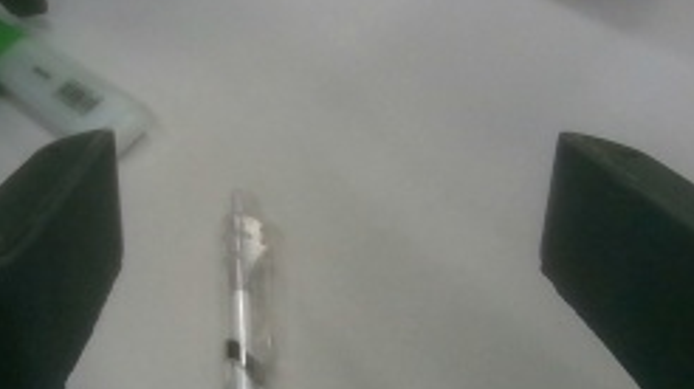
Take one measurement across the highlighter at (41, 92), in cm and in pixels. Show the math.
True size ~ 3.2 cm
Opposite edges: (26, 115), (66, 57)
Size in pixels = sqrt((66 - 26)**2 + (115 - 57)**2) = 70 px
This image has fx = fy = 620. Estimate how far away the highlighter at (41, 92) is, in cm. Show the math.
Distance from the camera = focal length * true size / size in pixels = 620 * 3.2 / 70 = 28.3 cm
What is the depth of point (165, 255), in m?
0.212
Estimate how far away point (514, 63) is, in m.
0.236
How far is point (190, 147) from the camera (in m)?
0.239
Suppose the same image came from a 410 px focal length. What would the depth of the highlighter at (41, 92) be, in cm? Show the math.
Distance from the camera = focal length * true size / size in pixels = 410 * 3.2 / 70 = 18.7 cm
